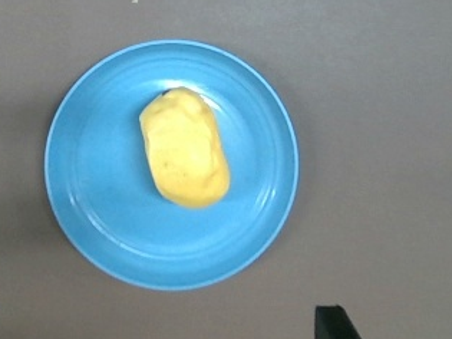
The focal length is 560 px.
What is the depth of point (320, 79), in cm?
44.7
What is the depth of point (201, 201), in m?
0.424
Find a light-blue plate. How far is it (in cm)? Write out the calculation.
Pixel: (154, 243)
Edge pixels: (45, 165), (297, 165)
Size in the image = 297 - 45 = 252 px
Real size ≈ 19.8 cm
Distance from the camera = focal length · real size / size in the image = 560 · 19.8 / 252 = 44.0 cm
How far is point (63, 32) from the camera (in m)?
0.439
